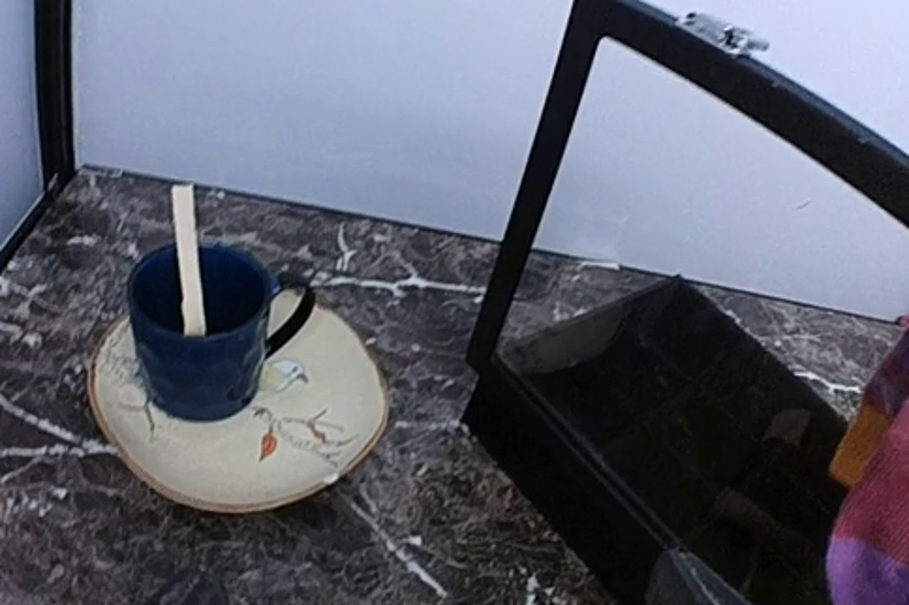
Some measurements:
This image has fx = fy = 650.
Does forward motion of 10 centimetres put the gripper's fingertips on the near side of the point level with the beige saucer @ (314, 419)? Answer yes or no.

yes

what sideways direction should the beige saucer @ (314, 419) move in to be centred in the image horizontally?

right

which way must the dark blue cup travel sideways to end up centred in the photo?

right

